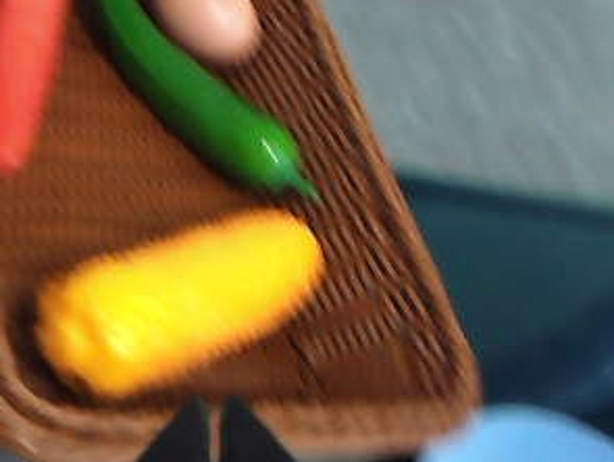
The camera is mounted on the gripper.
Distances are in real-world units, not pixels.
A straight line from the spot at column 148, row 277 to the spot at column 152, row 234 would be 8.3 centimetres long.
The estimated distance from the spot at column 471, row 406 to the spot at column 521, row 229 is 22.2 centimetres.
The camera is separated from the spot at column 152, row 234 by 38.8 centimetres.
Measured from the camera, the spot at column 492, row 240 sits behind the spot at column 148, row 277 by 22.6 centimetres.
